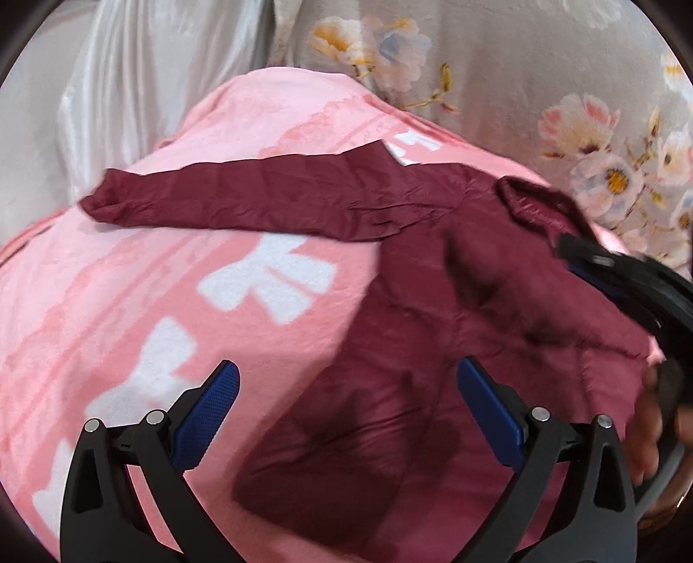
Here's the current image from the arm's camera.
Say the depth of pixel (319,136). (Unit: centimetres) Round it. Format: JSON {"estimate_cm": 39}
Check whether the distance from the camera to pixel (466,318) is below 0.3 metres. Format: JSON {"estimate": true}
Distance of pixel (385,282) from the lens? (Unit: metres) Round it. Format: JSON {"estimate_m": 0.23}
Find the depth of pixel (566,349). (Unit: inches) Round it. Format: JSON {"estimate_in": 8}
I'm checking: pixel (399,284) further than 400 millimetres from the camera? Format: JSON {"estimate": false}
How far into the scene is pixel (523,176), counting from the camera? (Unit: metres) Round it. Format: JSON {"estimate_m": 0.46}
